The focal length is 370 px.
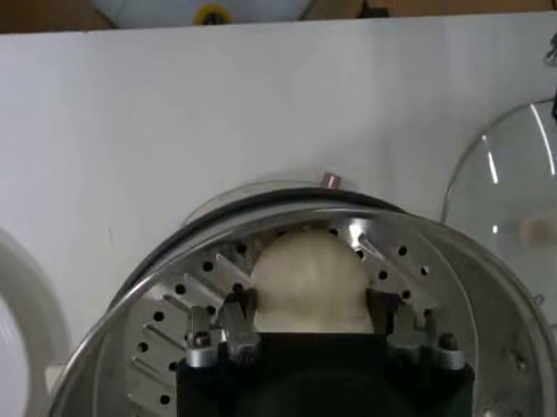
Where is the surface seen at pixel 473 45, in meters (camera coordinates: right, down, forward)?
(0.214, -0.179, 0.396)

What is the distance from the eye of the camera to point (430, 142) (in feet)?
1.33

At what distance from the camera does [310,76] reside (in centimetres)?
37.7

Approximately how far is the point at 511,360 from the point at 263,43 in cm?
34.1

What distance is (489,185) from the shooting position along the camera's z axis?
42.1 cm

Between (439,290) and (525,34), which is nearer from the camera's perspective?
(439,290)

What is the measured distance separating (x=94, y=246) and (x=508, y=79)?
478 mm

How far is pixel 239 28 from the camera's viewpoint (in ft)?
1.18

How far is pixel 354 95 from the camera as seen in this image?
38.7cm

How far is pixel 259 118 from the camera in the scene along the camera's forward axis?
37.5cm

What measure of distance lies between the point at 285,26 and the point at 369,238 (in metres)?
0.24

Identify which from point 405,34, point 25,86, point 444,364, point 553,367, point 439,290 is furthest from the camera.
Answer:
point 405,34

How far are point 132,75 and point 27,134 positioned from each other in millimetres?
108

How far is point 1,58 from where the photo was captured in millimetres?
334

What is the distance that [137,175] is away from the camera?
0.36m

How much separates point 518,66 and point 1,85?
525mm

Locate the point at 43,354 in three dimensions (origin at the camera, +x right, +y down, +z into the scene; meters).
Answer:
(-0.235, 0.146, 0.379)

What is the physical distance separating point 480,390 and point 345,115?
0.28 meters

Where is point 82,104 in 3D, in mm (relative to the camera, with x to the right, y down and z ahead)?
(-181, -96, 349)

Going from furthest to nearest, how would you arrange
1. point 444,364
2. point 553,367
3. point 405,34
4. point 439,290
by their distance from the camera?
point 405,34 → point 439,290 → point 553,367 → point 444,364

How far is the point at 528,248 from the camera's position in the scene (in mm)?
440

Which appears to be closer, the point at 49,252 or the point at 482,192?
the point at 49,252

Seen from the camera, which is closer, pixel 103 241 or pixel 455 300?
pixel 455 300
